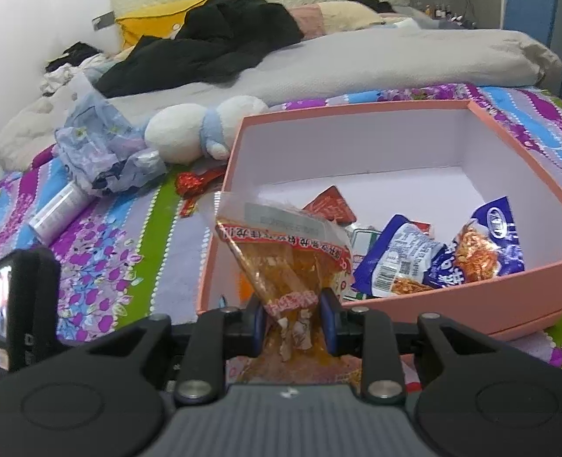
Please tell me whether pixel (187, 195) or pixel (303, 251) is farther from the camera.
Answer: pixel (187, 195)
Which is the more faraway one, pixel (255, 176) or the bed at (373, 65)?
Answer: the bed at (373, 65)
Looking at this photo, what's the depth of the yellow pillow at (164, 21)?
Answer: 1439 mm
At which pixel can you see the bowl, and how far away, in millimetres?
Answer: This photo doesn't show any bowl.
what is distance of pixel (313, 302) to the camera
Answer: 129 mm
